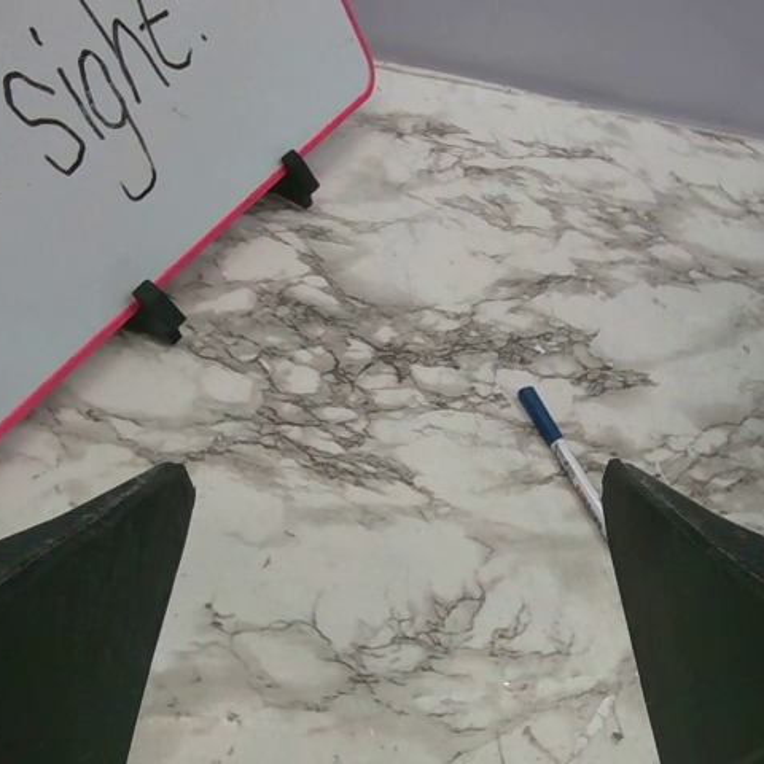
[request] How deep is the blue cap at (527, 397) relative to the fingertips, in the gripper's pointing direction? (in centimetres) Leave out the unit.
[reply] 20.9
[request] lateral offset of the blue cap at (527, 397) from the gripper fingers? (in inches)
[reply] right by 2.9
